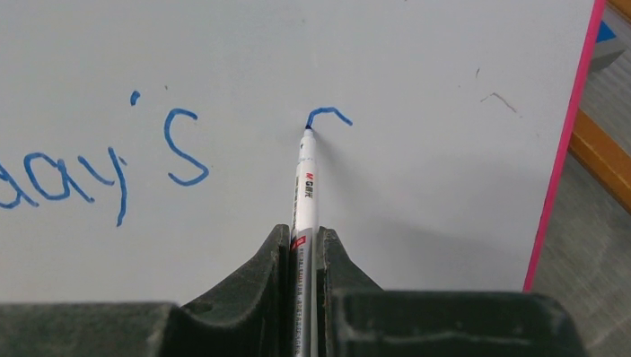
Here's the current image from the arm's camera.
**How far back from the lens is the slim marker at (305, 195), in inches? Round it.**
6 inches from the camera.

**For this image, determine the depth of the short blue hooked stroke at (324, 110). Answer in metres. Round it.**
0.20 metres or so.

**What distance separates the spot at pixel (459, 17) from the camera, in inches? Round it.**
7 inches or so.

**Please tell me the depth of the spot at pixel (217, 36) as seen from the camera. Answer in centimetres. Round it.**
Looks like 18 centimetres.

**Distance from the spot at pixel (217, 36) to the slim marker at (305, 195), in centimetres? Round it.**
8 centimetres or so.

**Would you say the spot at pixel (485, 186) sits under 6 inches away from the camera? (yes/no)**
no

